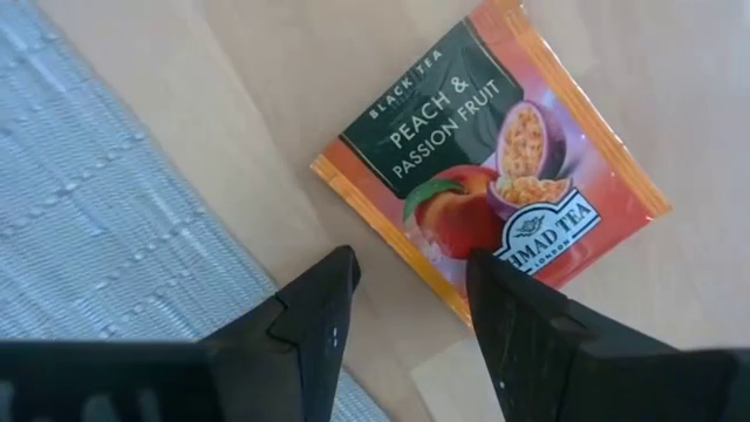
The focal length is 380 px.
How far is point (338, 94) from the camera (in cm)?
9.0
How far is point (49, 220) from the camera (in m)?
0.088
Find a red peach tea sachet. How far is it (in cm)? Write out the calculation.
Location: (483, 162)
Edge pixels: (407, 73), (563, 283)
Size in the image = sqrt((563 - 407)**2 + (283 - 73)**2) = 262 px
Actual size ~ 6.9 cm
Depth = focal length * actual size / size in the image = 380 * 6.9 / 262 = 10.0 cm
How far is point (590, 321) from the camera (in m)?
0.065
